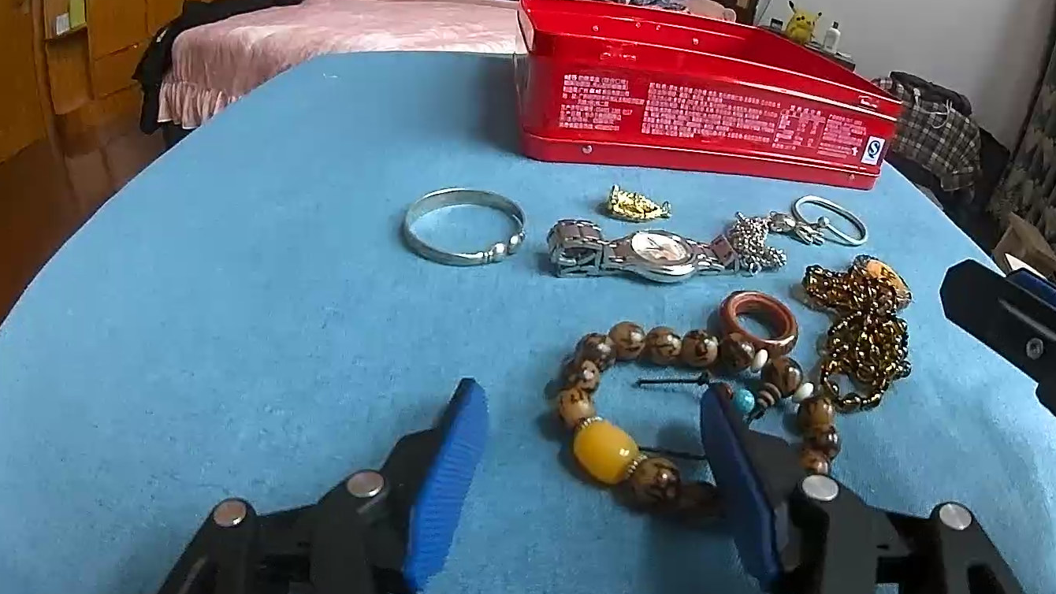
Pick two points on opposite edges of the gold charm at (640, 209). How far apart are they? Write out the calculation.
True size ~ 2.8 cm
Edge pixels: (607, 198), (666, 218)
Apparent size = sqrt((666 - 607)**2 + (218 - 198)**2) = 62 px
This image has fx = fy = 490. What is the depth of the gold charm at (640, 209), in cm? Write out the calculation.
Distance from the camera = focal length * true size / apparent size = 490 * 2.8 / 62 = 22.1 cm
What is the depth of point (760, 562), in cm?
6.3
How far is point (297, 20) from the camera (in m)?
0.907
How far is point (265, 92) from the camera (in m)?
0.316
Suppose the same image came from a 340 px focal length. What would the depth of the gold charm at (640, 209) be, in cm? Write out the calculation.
Distance from the camera = focal length * true size / apparent size = 340 * 2.8 / 62 = 15.4 cm
